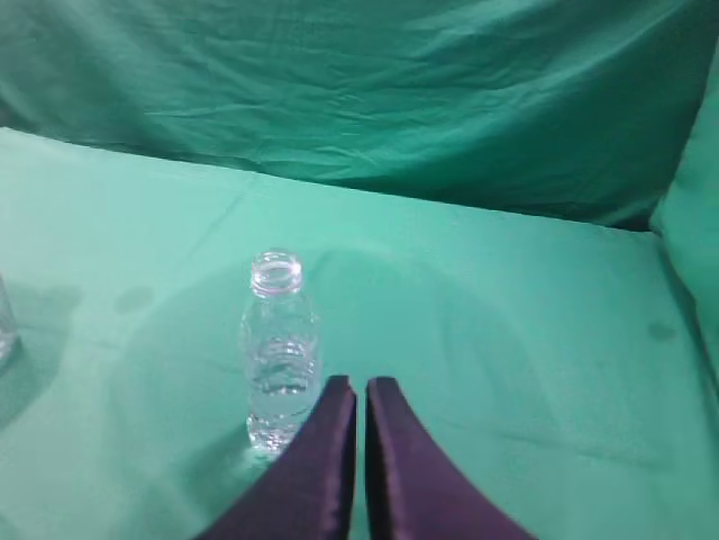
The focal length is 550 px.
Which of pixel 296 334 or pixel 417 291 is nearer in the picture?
pixel 296 334

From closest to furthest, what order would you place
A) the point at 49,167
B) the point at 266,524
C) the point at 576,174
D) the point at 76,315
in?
the point at 266,524
the point at 76,315
the point at 576,174
the point at 49,167

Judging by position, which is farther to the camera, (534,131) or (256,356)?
(534,131)

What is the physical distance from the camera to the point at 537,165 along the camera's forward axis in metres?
0.702

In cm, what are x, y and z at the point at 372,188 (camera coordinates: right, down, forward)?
(1.5, -8.7, 77.6)

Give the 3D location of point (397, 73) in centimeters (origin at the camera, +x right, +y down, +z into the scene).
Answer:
(4.4, -21.9, 68.7)

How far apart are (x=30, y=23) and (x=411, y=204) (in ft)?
1.957

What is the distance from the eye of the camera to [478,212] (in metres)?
0.710

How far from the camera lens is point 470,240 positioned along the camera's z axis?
661mm

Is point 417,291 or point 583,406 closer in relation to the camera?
point 583,406

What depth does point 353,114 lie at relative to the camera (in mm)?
735

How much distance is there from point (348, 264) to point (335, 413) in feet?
1.730

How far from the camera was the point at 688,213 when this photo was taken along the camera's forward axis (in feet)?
1.944

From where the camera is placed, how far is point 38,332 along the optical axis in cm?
53.4

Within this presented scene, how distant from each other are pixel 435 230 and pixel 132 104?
0.489 metres

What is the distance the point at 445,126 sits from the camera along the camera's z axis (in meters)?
0.706

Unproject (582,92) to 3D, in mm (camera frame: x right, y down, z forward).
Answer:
(251, -179, 633)

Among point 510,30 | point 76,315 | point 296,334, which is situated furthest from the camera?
point 510,30

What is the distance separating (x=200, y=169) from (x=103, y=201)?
0.138 meters

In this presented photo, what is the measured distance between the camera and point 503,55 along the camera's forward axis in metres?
0.635

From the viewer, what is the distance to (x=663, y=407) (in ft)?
1.532

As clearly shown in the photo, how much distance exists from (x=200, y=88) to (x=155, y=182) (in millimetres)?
146

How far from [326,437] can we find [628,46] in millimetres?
630
